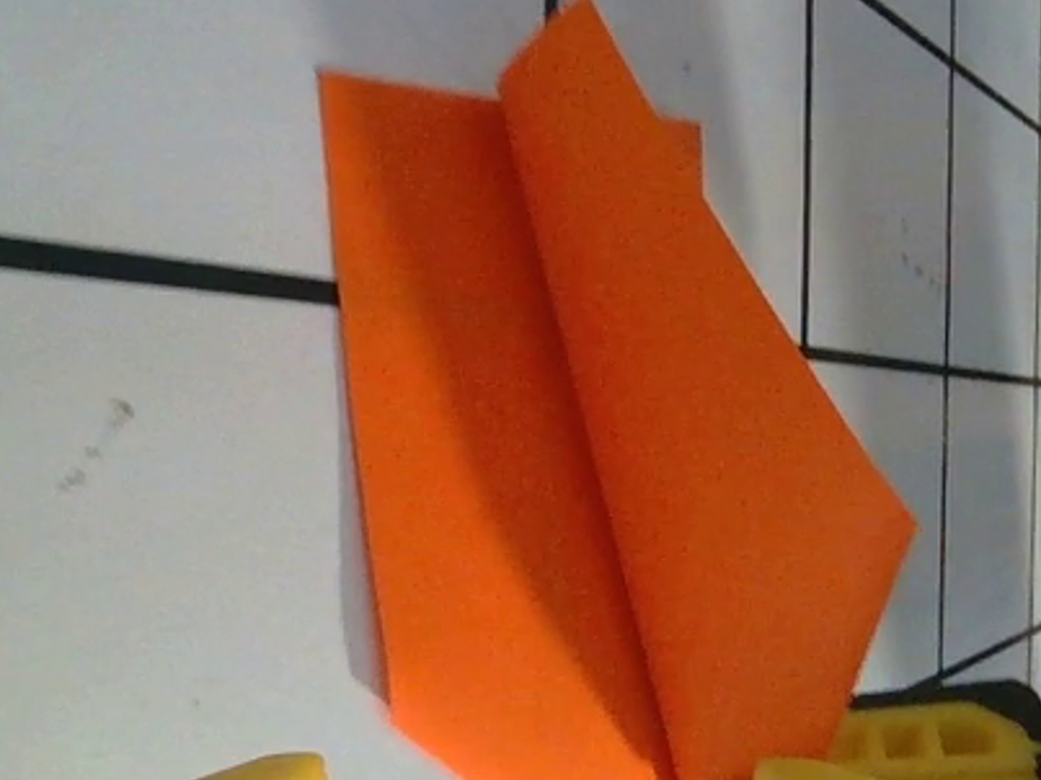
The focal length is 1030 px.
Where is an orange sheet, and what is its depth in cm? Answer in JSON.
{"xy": [639, 538], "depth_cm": 18.2}
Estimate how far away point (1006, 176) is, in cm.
37.3
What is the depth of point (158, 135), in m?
0.128
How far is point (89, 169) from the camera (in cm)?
12.2
